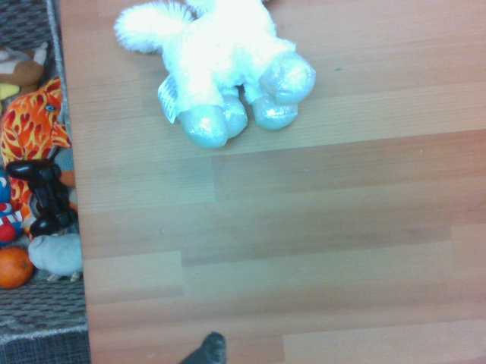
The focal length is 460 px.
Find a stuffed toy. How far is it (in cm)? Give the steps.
Position in the image: (222, 48)
Edge pixels: (160, 97), (273, 24)
Span in pixels = √((273 - 160)² + (97 - 24)²) = 135 px
Actual span ≈ 11.5 cm
Depth = focal length × actual span / span in pixels = 460 × 11.5 / 135 = 39.2 cm
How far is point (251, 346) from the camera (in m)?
0.425
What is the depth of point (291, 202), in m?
0.428
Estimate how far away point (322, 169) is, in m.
0.429
